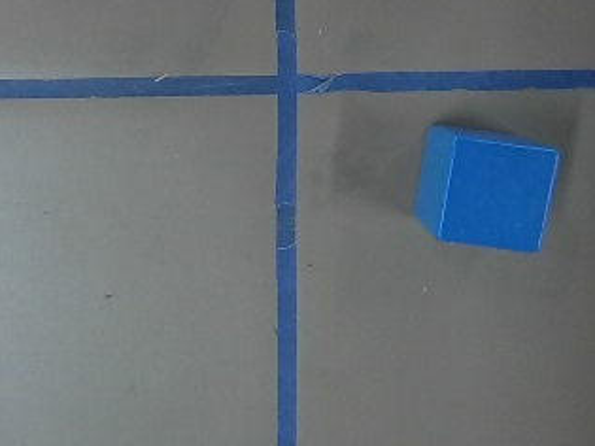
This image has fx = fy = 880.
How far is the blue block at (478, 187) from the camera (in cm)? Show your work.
Actual span ≈ 6.2 cm
Edges: (422, 178), (550, 200)
Span in pixels = √((550 − 422)² + (200 − 178)²) = 130 px
Depth = focal length × actual span ÷ span in pixels = 880 × 6.2 ÷ 130 = 42.0 cm
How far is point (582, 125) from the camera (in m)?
0.442
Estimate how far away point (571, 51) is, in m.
0.436
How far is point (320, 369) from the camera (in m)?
0.462
